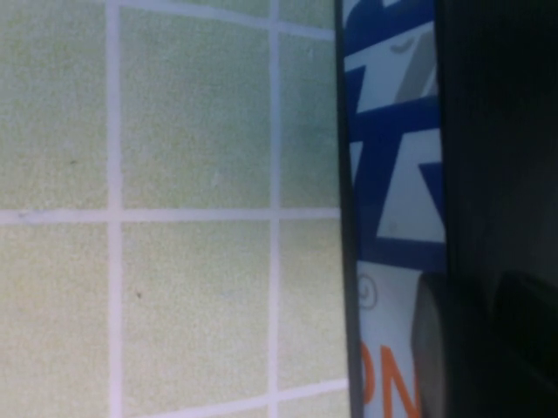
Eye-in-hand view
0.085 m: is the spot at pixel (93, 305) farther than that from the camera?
yes

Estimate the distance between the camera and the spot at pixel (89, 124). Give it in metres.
0.118 m

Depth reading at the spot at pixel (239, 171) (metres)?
0.134 m

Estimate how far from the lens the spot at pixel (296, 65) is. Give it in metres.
0.141 m

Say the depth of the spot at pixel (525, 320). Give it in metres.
0.107 m

